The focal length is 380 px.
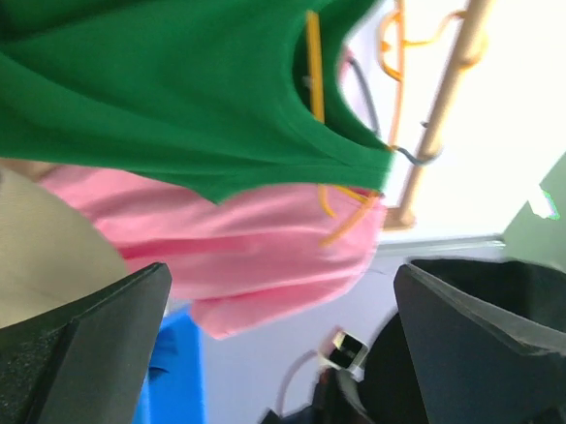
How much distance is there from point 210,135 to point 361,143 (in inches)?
5.98

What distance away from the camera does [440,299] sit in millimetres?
104

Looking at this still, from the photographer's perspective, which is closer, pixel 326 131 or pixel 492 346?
pixel 492 346

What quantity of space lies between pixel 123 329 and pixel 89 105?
0.328 m

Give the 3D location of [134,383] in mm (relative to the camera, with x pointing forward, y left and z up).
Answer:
(116, 46, -53)

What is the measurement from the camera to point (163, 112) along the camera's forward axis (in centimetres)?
38.9

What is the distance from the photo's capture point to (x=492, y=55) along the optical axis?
50.2 centimetres

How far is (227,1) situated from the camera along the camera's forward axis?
336 millimetres

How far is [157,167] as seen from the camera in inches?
15.64

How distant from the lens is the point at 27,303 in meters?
0.155

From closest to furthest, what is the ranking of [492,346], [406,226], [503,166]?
1. [492,346]
2. [406,226]
3. [503,166]

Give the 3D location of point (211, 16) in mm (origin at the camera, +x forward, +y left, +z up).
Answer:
(343, 65, 177)

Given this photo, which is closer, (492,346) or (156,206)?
(492,346)

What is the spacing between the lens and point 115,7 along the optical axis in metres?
0.361

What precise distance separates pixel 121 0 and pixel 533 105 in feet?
1.970

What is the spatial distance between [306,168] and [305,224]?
0.457 feet

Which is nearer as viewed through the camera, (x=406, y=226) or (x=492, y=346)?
(x=492, y=346)

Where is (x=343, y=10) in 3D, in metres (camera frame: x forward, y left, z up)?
(0.351, -0.057, 0.189)

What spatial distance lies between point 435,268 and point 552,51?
15.82 inches

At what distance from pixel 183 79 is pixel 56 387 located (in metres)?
0.346

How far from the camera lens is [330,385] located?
0.416m

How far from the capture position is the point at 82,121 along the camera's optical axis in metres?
0.386

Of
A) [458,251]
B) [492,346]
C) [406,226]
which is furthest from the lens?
[458,251]
